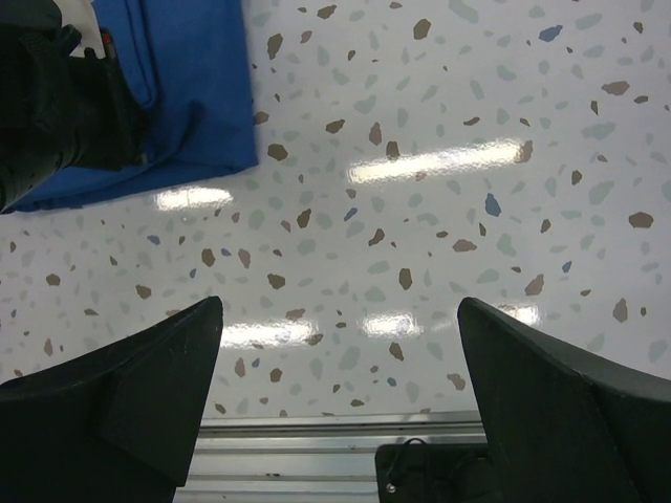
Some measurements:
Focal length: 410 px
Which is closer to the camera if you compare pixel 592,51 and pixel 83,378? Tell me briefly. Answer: The nearer one is pixel 83,378.
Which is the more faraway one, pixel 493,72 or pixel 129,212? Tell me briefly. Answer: Pixel 129,212 sits farther back.
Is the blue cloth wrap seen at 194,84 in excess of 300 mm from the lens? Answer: Yes.
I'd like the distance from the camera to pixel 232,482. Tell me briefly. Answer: Somewhere near 441 mm.
